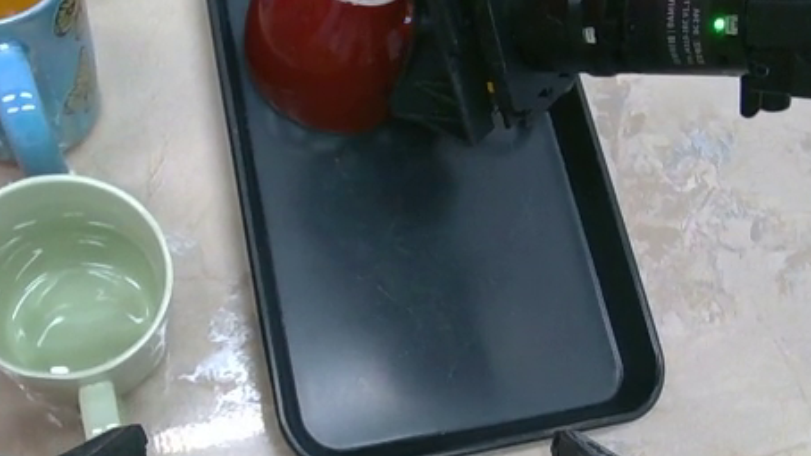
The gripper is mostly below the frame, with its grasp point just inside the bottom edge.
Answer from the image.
I need the approach-axis distance from the fingertips to the green mug at (58,263). -> 175 mm
I need the approach-axis distance from the fingertips to the black tray at (451,294). -> 219 mm
I need the approach-axis distance from the fingertips to the red mug at (331,4). -> 289 mm
I need the approach-axis distance from the fingertips to the pale blue cup at (9,92). -> 178 mm
Does the pale blue cup at (9,92) appear on the left or right relative to the tool tip? -> left
Do I correct left or right to get aligned with the red mug at (331,4)? -> left
Q: lateral offset of the green mug at (58,263) from the end effector's fingertips. -> 153 mm to the left
How far left/right must the TCP travel to sit in line with the black tray at (451,294)? -> 50 mm to the right
